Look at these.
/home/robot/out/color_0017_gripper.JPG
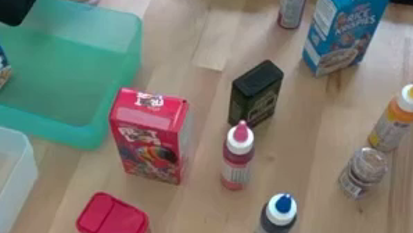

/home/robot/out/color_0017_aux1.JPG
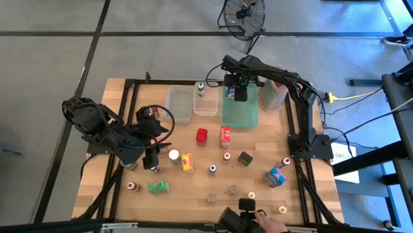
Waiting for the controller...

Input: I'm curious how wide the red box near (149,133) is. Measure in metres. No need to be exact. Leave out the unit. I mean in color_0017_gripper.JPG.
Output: 0.08
